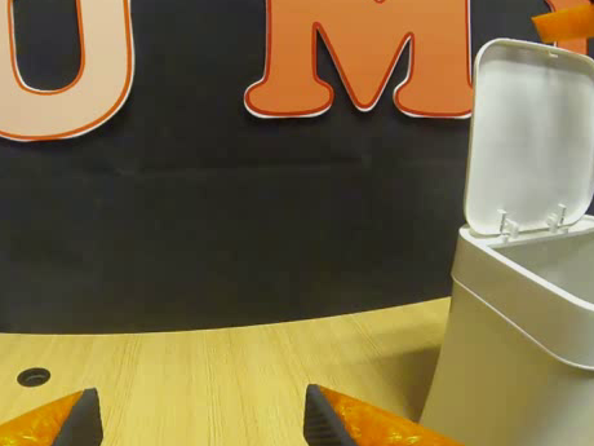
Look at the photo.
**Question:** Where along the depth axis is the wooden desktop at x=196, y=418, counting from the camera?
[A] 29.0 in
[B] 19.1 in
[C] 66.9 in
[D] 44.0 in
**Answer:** B

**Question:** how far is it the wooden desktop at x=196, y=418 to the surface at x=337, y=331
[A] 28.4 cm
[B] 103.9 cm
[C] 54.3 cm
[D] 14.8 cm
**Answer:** A

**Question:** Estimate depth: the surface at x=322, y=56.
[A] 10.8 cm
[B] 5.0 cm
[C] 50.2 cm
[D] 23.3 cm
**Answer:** C

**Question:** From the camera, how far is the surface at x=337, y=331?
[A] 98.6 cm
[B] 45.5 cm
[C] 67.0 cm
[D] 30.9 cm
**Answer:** C

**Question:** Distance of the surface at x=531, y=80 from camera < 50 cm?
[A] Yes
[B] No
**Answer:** A

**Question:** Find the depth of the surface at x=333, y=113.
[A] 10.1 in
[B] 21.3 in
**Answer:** B

